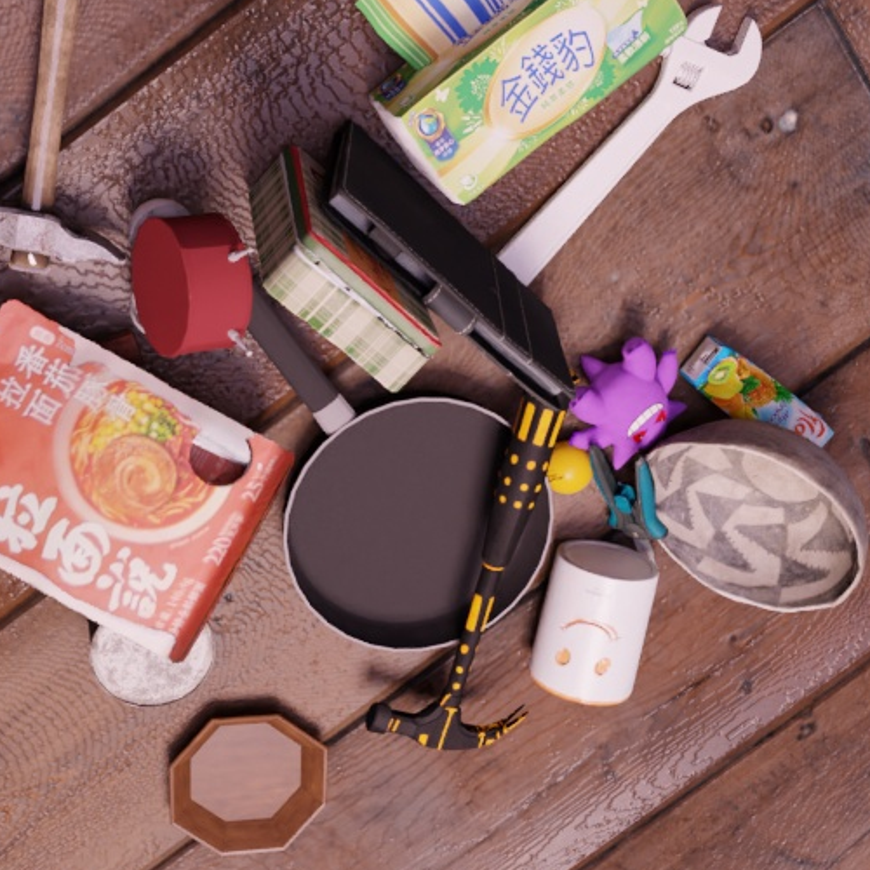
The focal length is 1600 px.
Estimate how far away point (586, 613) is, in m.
1.193
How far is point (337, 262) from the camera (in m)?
1.008
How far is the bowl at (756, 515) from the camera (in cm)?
119.8
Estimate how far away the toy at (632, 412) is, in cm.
118.9
